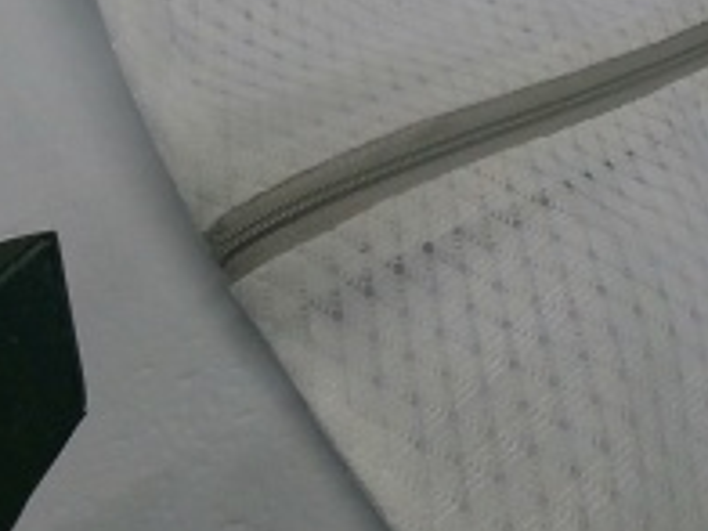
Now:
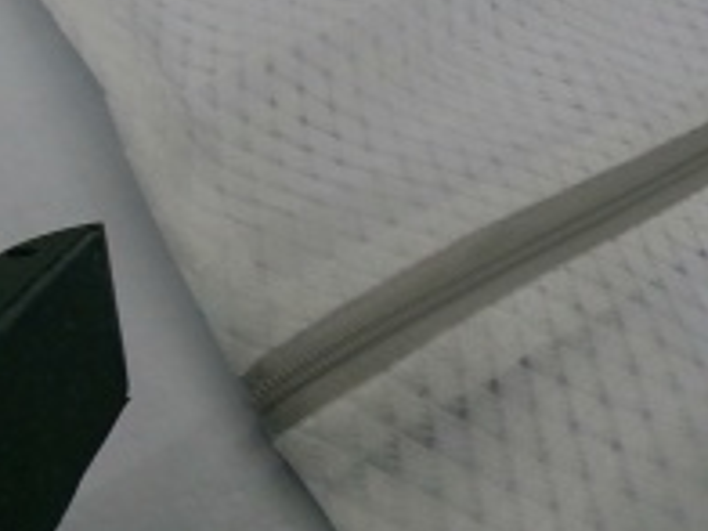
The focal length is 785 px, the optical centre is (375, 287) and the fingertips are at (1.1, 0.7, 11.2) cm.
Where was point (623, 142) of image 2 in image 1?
[564, 59]
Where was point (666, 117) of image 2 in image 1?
[606, 41]
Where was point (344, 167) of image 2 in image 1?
[308, 70]
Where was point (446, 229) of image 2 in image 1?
[395, 118]
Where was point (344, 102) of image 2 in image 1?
[313, 18]
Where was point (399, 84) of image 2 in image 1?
[363, 5]
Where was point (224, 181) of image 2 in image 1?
[199, 76]
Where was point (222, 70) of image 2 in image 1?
out of view
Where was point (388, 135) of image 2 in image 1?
[350, 45]
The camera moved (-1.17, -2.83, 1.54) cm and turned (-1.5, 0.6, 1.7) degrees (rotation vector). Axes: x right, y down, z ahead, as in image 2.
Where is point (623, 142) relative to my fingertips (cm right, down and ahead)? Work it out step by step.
Same point in image 1: (564, 59)
Lens distortion: small
With the camera's turn undone = (564, 59) rotated by (1.5, -0.6, -1.7) degrees = (550, 32)
Shift in y = 32 − 142 = -110 px
Pixels from centre = 32 − 287 = -255 px
Depth = (focal length × move down − pixels from centre × move ahead) ÷ shift = (785 × (-2.83) − (-255) × 1.54) ÷ (-110) = (-2221.55 − (-392.7)) ÷ (-110) = -1828.85 ÷ (-110) = 16.6 cm
Right of the camera = (x − centre x) × depth ÷ focal length = (623 − 375) × 16.6 ÷ 785 = 5.2 cm
Down from the camera = (y − centre y) × depth ÷ focal length = (142 − 287) × 16.6 ÷ 785 = -3.1 cm
Offset = (right, down, depth) − fingertips = (5.2, -3.1, 16.6) − (1.1, 0.7, 11.2) = (4.1, -3.8, 5.4) cm
Is that point where the fingertips would close? no
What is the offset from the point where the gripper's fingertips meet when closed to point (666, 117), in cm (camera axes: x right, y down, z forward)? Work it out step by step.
Same point in image 1: (606, 41)
Lens distortion: small
With the camera's turn undone = (606, 41) rotated by (1.5, -0.6, -1.7) degrees = (591, 12)
Shift in y = 12 − 117 = -105 px
Pixels from centre = 12 − 287 = -275 px
Depth = (focal length × move down − pixels from centre × move ahead) ÷ shift = (785 × (-2.83) − (-275) × 1.54) ÷ (-105) = (-2221.55 − (-423.5)) ÷ (-105) = -1798.05 ÷ (-105) = 17.1 cm
Right of the camera = (x − centre x) × depth ÷ focal length = (666 − 375) × 17.1 ÷ 785 = 6.3 cm
Down from the camera = (y − centre y) × depth ÷ focal length = (117 − 287) × 17.1 ÷ 785 = -3.7 cm
Offset = (right, down, depth) − fingertips = (6.3, -3.7, 17.1) − (1.1, 0.7, 11.2) = (5.2, -4.4, 5.9) cm
Is that point where the fingertips would close? no
